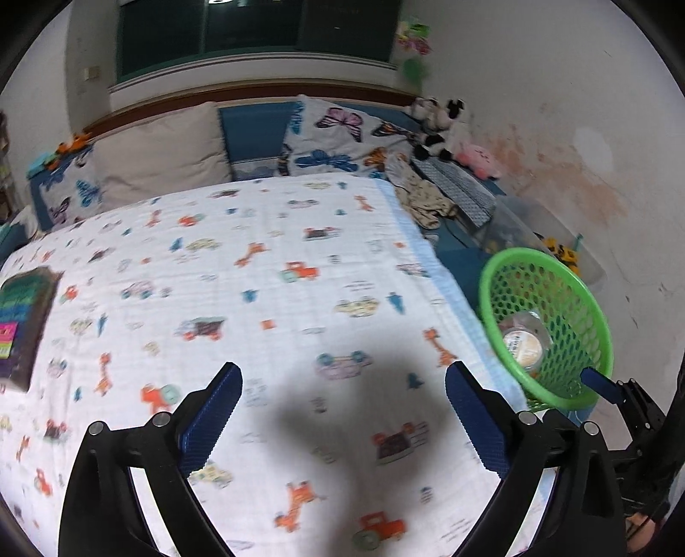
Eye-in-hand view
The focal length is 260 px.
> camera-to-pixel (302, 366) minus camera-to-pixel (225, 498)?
About 9.1 cm.
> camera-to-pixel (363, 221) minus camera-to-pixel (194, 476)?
About 25.4 cm.
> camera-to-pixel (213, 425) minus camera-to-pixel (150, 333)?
About -15.2 cm.
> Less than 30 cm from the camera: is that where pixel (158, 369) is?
Yes.
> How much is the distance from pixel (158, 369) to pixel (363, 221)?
About 34.9 cm.
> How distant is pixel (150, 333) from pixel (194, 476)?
About 15.8 cm.
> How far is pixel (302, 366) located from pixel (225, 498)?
About 14.3 cm.
